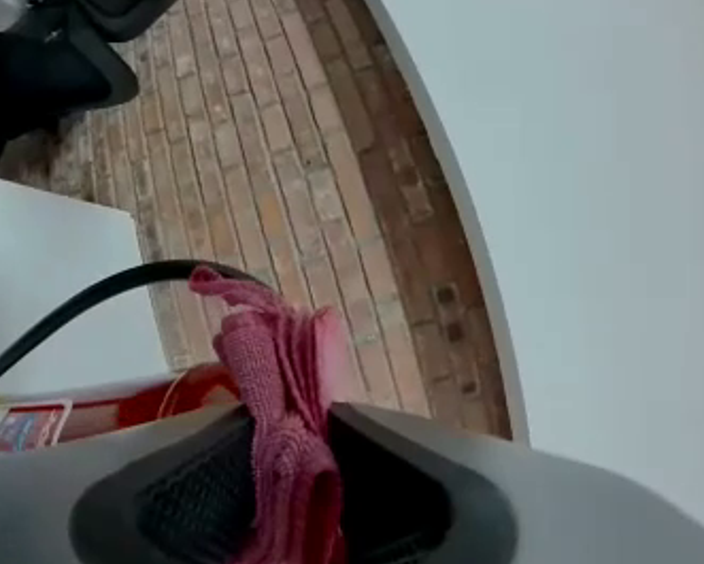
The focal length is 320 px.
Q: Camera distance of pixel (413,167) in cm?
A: 63.1 cm
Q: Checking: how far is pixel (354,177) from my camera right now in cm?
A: 63.5 cm
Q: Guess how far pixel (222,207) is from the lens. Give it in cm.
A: 64.3 cm
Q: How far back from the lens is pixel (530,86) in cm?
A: 47.1 cm
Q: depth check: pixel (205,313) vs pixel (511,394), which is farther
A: Pixel (205,313)
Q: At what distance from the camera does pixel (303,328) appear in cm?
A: 10.9 cm
